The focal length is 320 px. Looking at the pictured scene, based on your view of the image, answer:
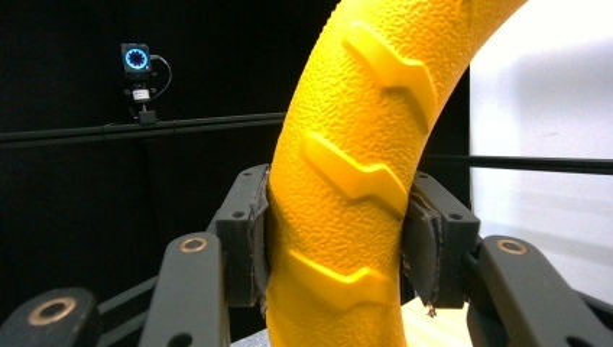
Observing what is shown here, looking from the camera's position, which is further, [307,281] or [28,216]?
[28,216]

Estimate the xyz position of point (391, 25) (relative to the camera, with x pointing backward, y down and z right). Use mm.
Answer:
(-68, -32, 19)

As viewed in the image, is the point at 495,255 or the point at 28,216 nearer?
the point at 495,255

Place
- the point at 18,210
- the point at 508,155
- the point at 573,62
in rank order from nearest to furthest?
the point at 18,210 < the point at 573,62 < the point at 508,155

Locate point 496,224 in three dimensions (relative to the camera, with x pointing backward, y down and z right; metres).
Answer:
(-1.579, 0.261, 0.964)

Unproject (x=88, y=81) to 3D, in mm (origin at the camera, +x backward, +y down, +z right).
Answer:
(-885, -260, -616)

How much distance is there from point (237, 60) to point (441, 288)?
3.781ft

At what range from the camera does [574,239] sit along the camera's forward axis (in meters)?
1.342

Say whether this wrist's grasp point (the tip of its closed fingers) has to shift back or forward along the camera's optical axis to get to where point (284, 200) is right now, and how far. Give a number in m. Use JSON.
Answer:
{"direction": "back", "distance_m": 0.032}

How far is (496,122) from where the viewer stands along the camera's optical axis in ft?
4.918

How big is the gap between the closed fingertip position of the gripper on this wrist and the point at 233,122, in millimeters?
972

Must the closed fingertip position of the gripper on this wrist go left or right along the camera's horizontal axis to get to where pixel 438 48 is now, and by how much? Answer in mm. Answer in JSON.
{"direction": "right", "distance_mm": 21}

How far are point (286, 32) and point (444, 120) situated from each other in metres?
0.854

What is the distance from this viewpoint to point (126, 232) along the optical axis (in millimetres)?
986

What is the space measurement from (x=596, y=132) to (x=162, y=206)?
1.671 m

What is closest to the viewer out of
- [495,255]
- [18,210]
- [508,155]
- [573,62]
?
[495,255]

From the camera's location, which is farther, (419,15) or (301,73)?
(301,73)

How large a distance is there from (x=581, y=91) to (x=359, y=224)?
1.643 metres

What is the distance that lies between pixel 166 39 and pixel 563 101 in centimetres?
155.0

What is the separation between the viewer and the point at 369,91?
0.070 meters

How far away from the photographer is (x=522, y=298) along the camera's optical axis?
0.054 m

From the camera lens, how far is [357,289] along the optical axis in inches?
3.00

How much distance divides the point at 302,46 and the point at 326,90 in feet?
4.158

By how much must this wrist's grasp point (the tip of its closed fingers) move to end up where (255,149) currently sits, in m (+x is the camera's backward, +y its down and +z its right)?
(-1.055, -0.094, -0.197)

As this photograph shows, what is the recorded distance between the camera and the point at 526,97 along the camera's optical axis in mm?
1393

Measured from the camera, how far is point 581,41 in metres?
1.218

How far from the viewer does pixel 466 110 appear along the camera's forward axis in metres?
1.563
